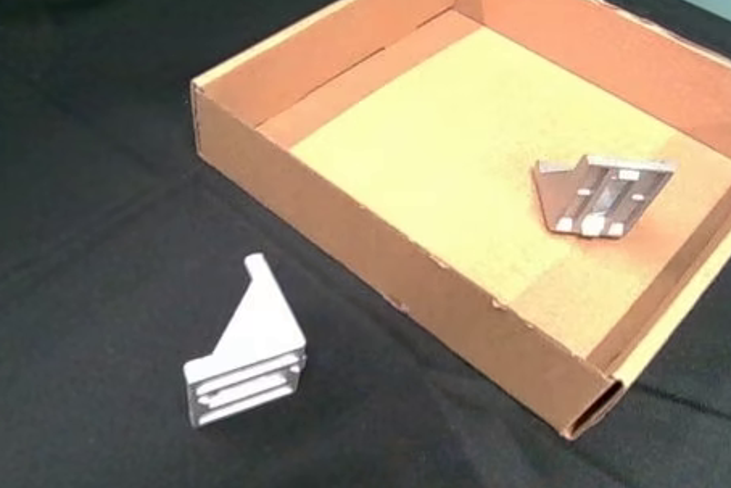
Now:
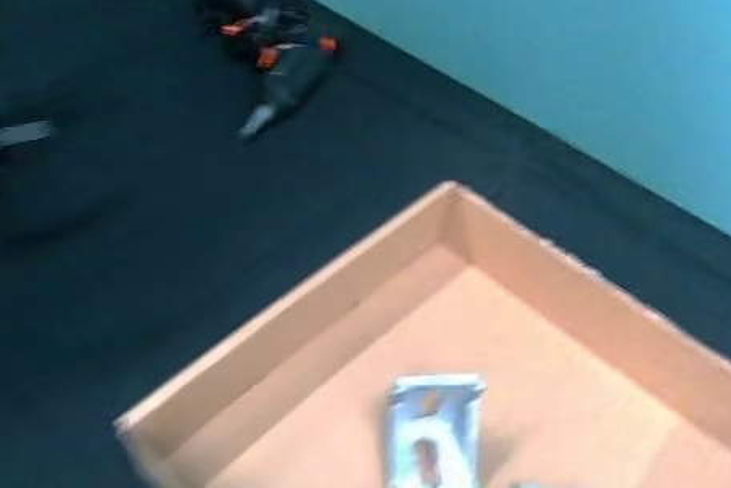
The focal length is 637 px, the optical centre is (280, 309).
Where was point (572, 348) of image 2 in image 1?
[577, 82]
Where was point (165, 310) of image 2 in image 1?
[208, 51]
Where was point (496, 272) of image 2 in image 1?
[507, 26]
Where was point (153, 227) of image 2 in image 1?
out of view
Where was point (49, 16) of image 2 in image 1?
out of view
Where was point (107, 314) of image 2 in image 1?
[155, 53]
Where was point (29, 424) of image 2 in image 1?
[94, 127]
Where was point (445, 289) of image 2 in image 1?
[462, 40]
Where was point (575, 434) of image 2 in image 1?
[585, 137]
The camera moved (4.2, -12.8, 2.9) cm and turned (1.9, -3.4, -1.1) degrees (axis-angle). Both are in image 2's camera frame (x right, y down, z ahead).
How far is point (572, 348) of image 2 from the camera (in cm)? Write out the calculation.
Same point in image 1: (577, 82)
Lens distortion: small
Corrected for the turn = (577, 82) rotated by (-1.9, 3.4, 1.1) degrees = (625, 105)
Shift in y = 105 − 348 = -243 px
Pixels from centre = 105 − 309 = -204 px
Depth = (focal length × move down − pixels from centre × move ahead) / shift = (637 × (-12.8) − (-204) × 2.9) / (-243) = (-8153.6 − (-591.6)) / (-243) = -7562 / (-243) = 31.1 cm
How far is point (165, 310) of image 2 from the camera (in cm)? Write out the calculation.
Same point in image 1: (208, 51)
Lens distortion: small
Corrected for the turn = (208, 51) rotated by (-1.9, 3.4, 1.1) degrees = (251, 75)
Shift in y = 75 − 310 = -235 px
Pixels from centre = 75 − 309 = -234 px
Depth = (focal length × move down − pixels from centre × move ahead) / shift = (637 × (-12.8) − (-234) × 2.9) / (-235) = (-8153.6 − (-678.6)) / (-235) = -7475 / (-235) = 31.8 cm
